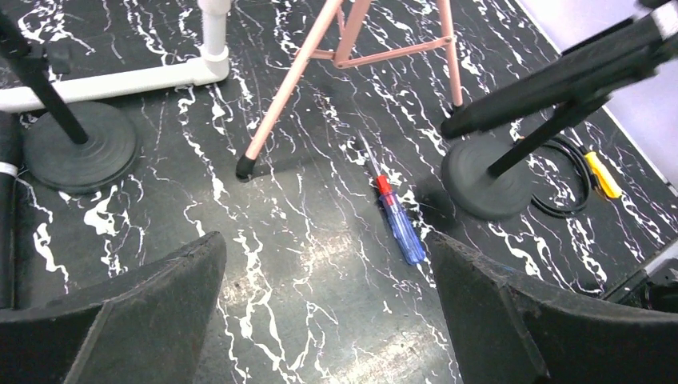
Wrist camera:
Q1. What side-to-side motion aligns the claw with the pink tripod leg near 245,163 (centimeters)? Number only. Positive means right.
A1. -10.0

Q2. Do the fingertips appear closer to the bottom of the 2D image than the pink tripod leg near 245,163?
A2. yes

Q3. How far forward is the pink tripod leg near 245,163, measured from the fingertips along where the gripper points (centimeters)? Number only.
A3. 20.8

